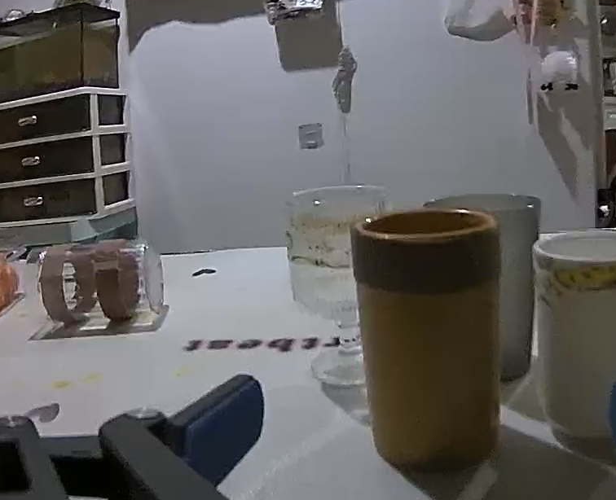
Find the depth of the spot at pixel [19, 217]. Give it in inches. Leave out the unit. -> 52.0
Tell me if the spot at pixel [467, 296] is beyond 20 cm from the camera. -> yes
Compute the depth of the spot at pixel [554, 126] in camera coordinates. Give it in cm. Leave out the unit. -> 125.7
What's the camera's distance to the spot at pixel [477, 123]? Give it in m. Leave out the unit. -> 1.294
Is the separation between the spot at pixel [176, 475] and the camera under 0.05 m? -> no
